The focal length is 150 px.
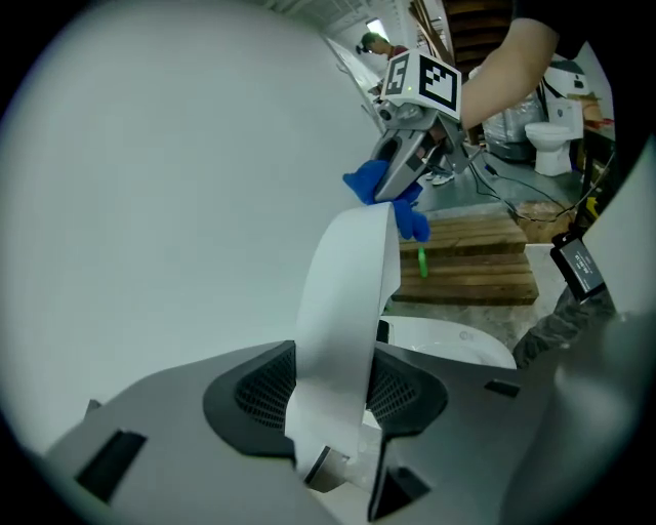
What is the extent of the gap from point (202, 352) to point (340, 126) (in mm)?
1248

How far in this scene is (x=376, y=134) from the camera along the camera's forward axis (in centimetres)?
127.7

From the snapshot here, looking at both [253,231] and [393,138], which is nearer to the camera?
[393,138]

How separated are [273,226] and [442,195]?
1.53 metres

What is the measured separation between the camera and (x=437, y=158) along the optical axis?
156mm

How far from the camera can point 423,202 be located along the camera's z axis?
1262 mm

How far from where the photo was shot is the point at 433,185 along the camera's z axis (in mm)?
1341

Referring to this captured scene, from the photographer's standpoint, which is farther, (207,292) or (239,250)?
(239,250)

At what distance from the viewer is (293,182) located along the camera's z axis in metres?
0.52

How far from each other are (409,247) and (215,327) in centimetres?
126.6

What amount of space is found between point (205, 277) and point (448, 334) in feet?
2.38

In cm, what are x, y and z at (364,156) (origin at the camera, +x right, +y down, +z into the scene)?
(27.3, -78.7, 98.8)

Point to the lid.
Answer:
[343,297]

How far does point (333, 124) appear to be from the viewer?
0.73 meters

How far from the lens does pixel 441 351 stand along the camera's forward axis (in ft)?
1.29

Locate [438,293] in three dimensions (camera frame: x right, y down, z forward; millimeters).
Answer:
(722, 195, 876)

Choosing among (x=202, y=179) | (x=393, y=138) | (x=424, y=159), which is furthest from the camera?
(x=202, y=179)

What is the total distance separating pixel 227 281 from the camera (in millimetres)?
345
